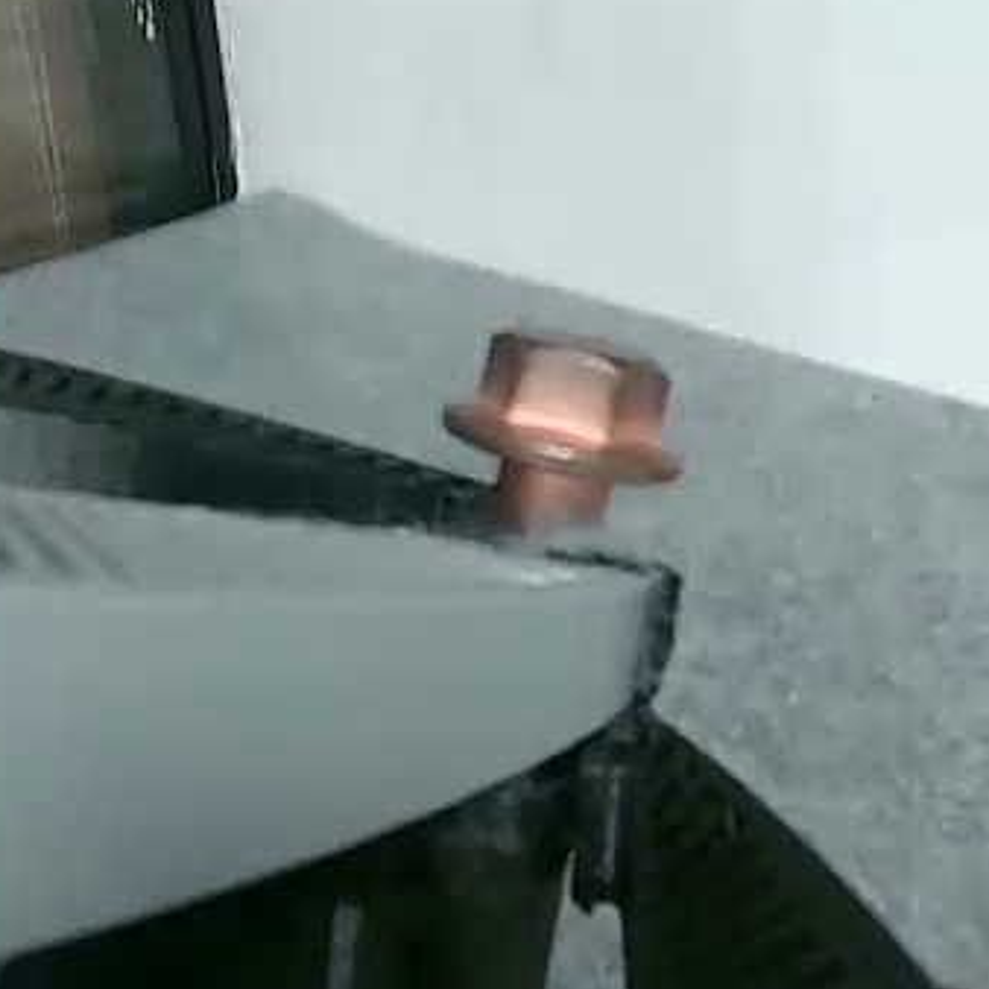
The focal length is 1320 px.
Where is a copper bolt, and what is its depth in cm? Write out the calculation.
Pixel: (569, 408)
Edge pixels: (548, 334), (574, 523)
Span in the image = sqrt((574 - 548)^2 + (523 - 334)^2) = 191 px
Actual span: about 1.8 cm
Distance = focal length * actual span / span in the image = 1320 * 1.8 / 191 = 12.4 cm
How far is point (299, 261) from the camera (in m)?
0.761
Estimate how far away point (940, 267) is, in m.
0.516
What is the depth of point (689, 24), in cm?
55.5
